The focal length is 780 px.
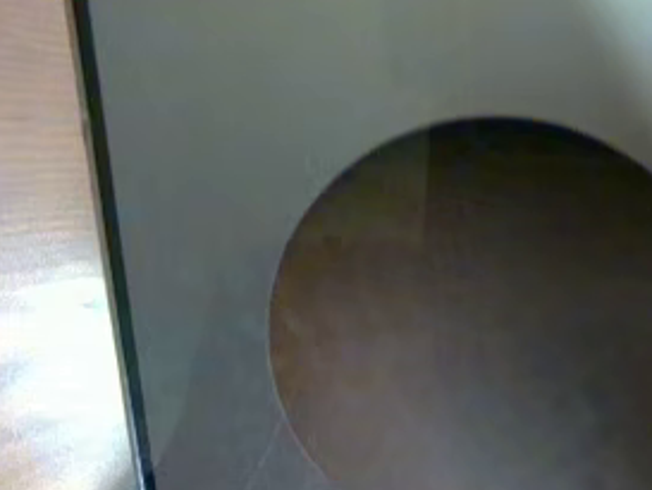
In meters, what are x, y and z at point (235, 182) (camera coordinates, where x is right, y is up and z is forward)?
(-0.008, 0.006, 0.080)

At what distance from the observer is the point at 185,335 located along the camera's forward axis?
0.280ft

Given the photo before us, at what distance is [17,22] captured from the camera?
313 millimetres

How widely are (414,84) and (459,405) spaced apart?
33 millimetres

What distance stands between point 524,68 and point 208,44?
29 millimetres

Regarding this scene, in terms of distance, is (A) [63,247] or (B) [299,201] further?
(A) [63,247]

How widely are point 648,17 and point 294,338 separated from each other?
47mm

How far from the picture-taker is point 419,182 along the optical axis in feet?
0.251

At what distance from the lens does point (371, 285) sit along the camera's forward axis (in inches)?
3.15

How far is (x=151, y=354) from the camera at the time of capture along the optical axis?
8.6 centimetres

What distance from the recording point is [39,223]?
36.1 centimetres

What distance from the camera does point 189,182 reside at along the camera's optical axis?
8.1cm

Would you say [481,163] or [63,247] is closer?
[481,163]

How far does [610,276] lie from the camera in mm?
74

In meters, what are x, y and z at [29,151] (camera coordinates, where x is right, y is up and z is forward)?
(-0.113, 0.035, 0.342)

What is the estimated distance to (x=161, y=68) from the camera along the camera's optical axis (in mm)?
79

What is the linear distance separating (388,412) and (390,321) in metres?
0.010

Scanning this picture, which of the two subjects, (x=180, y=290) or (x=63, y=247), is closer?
(x=180, y=290)

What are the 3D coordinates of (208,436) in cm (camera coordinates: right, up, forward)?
(-1.2, -2.1, 8.8)

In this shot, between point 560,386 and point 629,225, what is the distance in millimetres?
18
